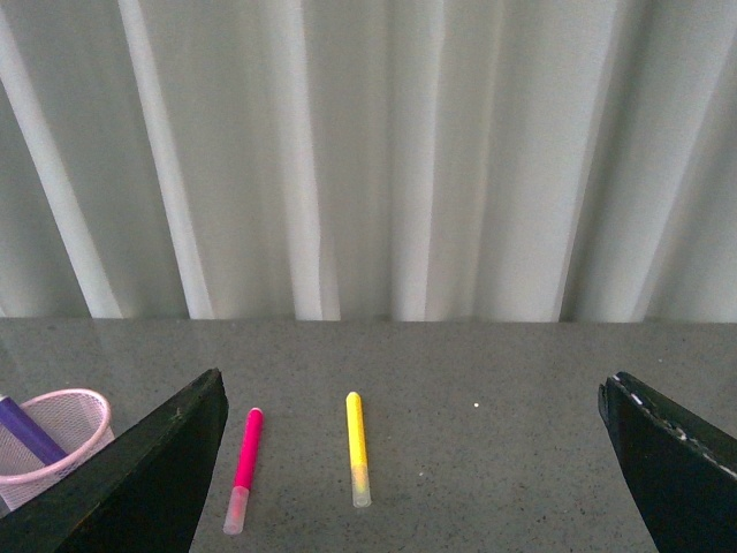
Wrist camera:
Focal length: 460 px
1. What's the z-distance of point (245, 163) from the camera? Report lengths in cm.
58 centimeters.
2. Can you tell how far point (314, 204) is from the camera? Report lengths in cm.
56 centimeters.
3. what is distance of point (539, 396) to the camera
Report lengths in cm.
51 centimeters.
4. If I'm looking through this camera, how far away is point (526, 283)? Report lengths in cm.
62 centimeters.
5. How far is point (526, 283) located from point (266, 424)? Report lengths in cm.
38 centimeters.
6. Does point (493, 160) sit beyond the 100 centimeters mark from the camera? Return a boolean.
False
